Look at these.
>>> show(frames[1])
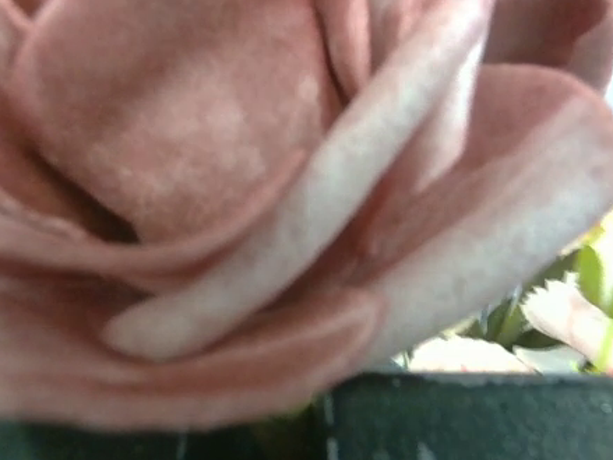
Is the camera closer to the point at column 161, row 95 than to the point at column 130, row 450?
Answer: nope
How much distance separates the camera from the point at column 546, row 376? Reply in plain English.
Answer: 35 mm.
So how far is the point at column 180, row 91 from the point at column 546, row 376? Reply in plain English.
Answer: Just about 50 mm.
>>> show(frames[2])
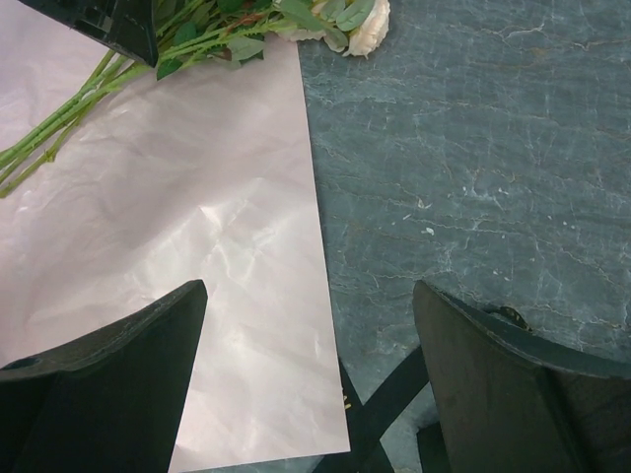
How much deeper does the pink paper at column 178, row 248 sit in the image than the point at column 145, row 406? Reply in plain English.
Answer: by 242 mm
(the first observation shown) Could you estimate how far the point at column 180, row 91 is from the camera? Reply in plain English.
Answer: 65 mm, roughly.
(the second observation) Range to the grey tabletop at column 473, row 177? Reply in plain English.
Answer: It's roughly 345 mm from the lens.
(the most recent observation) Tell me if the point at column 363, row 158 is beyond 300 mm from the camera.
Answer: yep
